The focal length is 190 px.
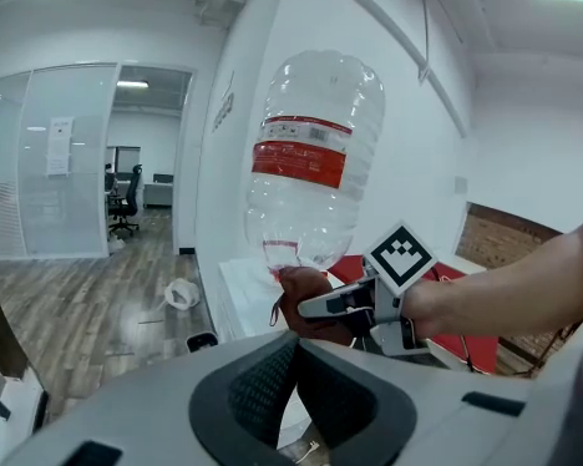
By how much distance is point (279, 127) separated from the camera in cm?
27.2

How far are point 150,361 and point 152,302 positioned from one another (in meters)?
0.66

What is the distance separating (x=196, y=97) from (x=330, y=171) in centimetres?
255.2

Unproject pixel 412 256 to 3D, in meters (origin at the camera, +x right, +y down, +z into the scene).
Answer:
(0.139, 0.024, 0.191)

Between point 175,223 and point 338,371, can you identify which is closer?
point 338,371

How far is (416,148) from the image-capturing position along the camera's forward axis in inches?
43.04

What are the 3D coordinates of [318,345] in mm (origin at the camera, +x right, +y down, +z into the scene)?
(15, 61, 90)

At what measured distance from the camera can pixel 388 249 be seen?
20.4cm

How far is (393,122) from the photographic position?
3.064 feet

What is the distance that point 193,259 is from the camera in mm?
2293

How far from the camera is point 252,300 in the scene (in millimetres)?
317

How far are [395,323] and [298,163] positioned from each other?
0.25m

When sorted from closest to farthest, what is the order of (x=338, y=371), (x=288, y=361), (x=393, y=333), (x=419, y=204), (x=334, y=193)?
(x=338, y=371), (x=288, y=361), (x=393, y=333), (x=334, y=193), (x=419, y=204)

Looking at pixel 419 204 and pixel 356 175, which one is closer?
pixel 356 175

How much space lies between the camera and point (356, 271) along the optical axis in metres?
0.79

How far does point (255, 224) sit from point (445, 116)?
1869 mm

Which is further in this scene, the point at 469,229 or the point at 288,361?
the point at 469,229

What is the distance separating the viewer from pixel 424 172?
120.1cm

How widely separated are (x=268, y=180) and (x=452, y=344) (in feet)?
2.12

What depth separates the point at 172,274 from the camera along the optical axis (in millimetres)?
1877

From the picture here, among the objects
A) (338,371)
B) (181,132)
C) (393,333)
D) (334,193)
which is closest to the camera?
(338,371)

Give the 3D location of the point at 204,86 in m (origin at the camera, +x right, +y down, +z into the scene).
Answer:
(-1.041, -1.801, 1.891)

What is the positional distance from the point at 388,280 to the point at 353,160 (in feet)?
0.62
